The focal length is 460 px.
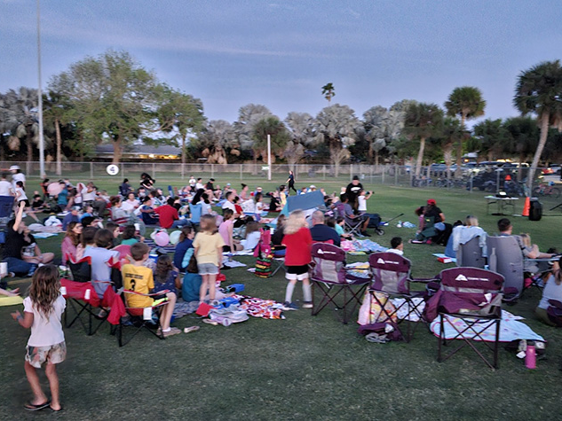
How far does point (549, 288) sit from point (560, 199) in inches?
935

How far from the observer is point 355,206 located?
14.1m

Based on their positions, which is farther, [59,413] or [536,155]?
[536,155]

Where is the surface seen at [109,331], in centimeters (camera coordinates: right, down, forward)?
(-221, 156, 604)

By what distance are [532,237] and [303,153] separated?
48670mm

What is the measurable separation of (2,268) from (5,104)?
1987 inches

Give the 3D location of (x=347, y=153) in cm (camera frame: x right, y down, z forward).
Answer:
(852, -724, 5852)

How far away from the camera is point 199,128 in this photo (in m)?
53.1

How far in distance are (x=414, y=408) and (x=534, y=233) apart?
1196cm

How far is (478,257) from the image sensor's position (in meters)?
7.73

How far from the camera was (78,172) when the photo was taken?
43.5 m

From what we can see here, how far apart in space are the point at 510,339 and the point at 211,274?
406cm

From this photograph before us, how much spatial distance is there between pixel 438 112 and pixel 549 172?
46.9ft

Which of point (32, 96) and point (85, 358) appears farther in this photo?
point (32, 96)

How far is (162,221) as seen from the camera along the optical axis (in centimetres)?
1228

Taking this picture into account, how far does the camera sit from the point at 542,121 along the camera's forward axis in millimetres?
30922

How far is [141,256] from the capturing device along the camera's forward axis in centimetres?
543

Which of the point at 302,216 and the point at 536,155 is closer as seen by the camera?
the point at 302,216

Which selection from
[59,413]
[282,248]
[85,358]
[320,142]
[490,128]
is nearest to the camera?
[59,413]

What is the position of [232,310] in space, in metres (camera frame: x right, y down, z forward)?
(-0.70, 1.45, 6.69)

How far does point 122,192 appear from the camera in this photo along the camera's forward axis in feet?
66.8

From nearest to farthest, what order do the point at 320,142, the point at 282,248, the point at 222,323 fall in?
the point at 222,323 → the point at 282,248 → the point at 320,142

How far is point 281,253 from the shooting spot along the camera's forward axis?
9450mm
